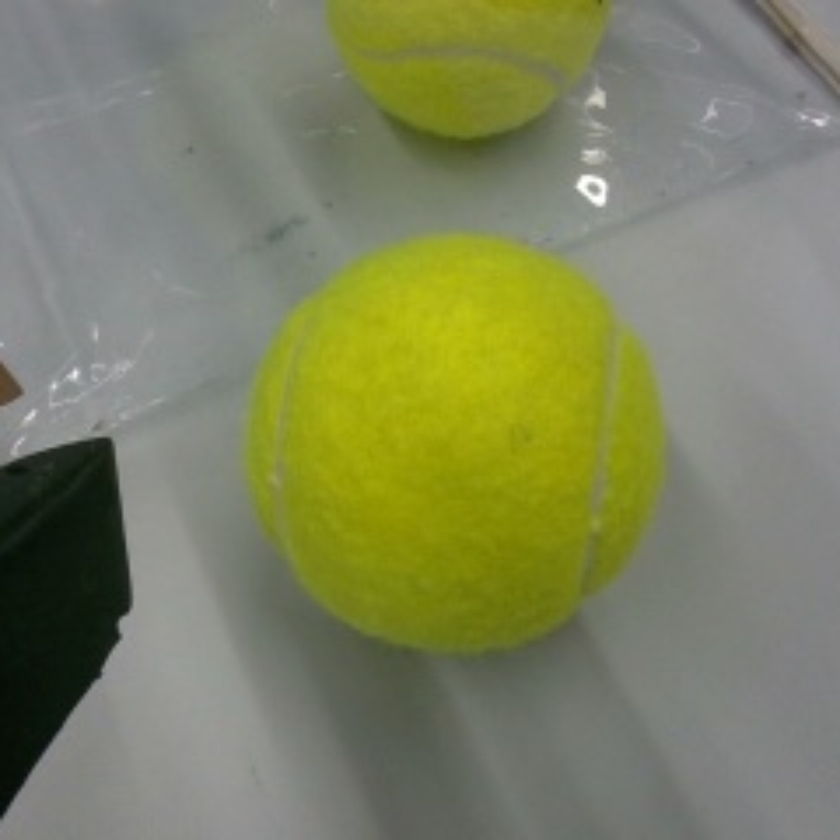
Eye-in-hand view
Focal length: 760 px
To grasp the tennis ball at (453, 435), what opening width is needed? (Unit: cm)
5.9 cm

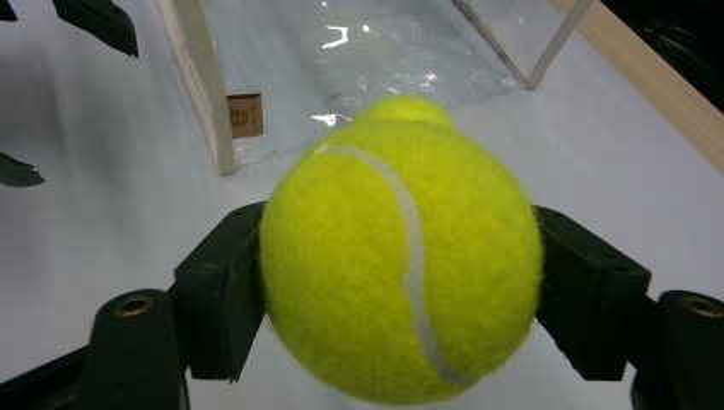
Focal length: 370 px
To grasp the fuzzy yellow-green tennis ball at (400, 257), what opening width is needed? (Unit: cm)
5.6 cm

